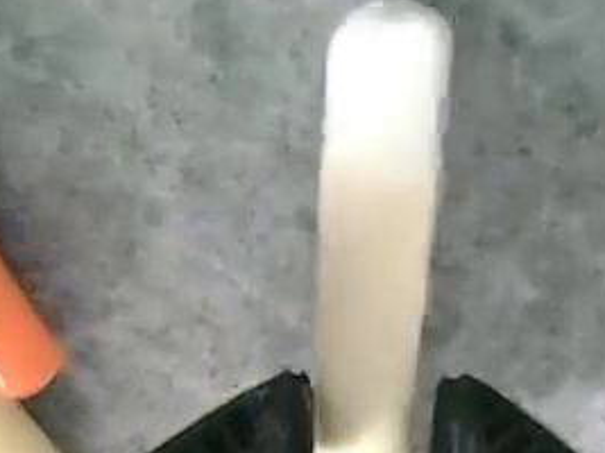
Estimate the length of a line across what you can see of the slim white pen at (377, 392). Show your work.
True size ≈ 1.2 cm
Edge pixels: (313, 390), (413, 394)
Size in the image = √((413 − 313)² + (394 − 390)²) = 100 px
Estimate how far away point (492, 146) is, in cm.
11.5
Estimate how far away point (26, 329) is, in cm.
12.0
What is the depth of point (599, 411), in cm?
13.4
